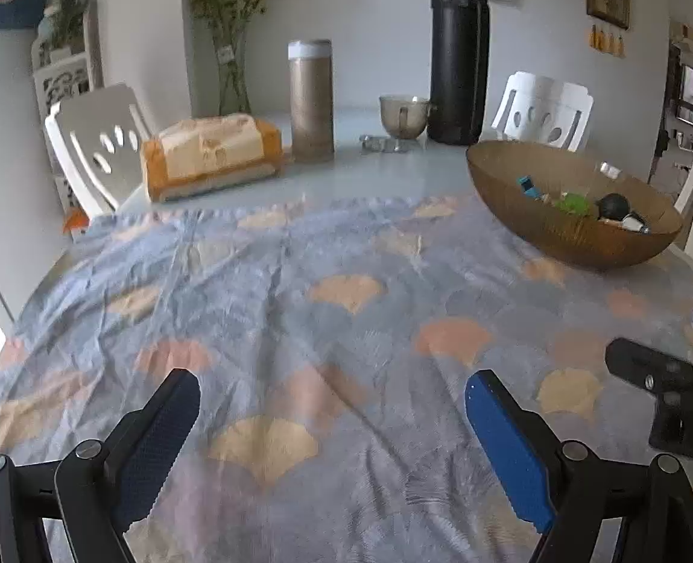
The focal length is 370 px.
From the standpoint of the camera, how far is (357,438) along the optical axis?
0.606 feet

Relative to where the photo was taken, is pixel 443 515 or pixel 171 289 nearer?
pixel 443 515

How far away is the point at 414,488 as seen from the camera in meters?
0.161

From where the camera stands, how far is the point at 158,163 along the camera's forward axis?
16.39 inches

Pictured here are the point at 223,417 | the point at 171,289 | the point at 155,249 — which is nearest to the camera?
the point at 223,417

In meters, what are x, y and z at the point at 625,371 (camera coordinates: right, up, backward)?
(0.129, -0.042, -0.132)

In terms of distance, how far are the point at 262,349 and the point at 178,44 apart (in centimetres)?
85.3

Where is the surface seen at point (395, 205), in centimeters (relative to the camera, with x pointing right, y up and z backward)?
(5.8, 8.9, -42.5)

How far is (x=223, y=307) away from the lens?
270 mm

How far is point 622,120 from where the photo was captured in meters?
1.152

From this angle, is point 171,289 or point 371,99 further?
point 371,99

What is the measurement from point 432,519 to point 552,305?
20.7cm

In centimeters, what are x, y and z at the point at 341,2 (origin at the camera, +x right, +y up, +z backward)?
(-0.4, 79.2, -84.0)

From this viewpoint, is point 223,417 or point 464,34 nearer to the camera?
point 223,417

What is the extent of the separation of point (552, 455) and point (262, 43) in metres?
1.111

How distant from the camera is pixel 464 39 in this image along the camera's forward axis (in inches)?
21.73

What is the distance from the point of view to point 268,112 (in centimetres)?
100.6

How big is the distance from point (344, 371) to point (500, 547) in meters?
0.139

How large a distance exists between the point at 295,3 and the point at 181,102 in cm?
43.0

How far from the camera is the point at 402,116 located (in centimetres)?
66.4

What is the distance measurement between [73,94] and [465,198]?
109.0 cm

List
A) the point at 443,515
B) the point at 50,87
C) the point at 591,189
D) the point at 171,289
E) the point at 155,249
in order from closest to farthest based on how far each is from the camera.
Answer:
the point at 443,515
the point at 171,289
the point at 155,249
the point at 591,189
the point at 50,87

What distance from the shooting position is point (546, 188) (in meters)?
0.442
